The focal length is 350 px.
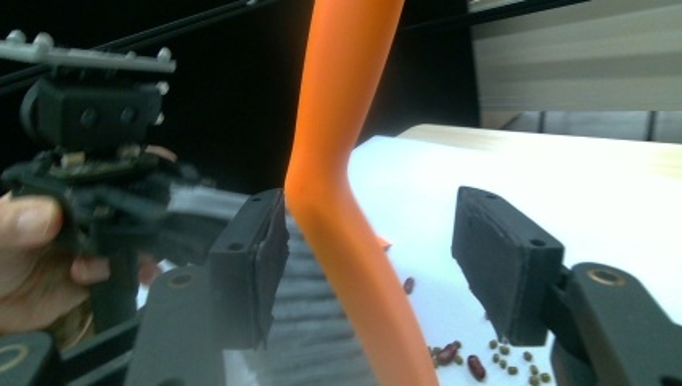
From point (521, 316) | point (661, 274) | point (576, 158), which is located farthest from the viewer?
point (576, 158)

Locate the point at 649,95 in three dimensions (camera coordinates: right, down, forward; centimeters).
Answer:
(99.4, -31.1, 111.8)

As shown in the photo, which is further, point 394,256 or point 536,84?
point 536,84

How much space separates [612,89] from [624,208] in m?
1.185

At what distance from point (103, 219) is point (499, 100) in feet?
5.328

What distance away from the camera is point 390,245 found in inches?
13.95

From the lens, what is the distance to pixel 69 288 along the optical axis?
19.3 cm

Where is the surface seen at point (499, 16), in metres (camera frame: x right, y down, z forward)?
(0.479, -0.528, 1.045)

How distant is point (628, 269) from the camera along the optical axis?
0.794 feet

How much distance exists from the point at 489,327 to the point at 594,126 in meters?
1.803

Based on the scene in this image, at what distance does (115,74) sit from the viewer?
186 millimetres

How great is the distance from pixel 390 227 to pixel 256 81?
712 mm

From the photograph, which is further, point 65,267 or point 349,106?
point 65,267

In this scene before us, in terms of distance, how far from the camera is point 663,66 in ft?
3.480

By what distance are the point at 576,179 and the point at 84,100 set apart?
0.399 meters

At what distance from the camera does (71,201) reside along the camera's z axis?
0.485 feet

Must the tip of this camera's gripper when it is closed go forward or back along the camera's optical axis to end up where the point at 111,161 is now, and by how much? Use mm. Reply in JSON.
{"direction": "forward", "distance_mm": 69}

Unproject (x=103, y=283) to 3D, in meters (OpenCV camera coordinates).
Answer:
(-0.127, 0.049, 0.187)

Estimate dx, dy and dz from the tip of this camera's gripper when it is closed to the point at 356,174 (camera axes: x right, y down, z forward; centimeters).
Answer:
(1.5, -3.3, 42.1)

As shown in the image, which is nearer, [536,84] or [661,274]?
[661,274]

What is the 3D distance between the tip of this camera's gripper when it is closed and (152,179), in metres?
0.131

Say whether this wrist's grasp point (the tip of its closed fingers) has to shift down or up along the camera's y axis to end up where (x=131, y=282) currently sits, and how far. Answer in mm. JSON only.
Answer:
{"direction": "down", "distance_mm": 44}

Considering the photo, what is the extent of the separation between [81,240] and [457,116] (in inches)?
52.22

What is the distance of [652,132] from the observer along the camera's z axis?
1.401 meters

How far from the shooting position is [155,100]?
19.7 centimetres

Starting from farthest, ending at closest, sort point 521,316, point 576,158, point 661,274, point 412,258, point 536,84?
point 536,84
point 576,158
point 412,258
point 661,274
point 521,316

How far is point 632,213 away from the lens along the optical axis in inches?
11.12
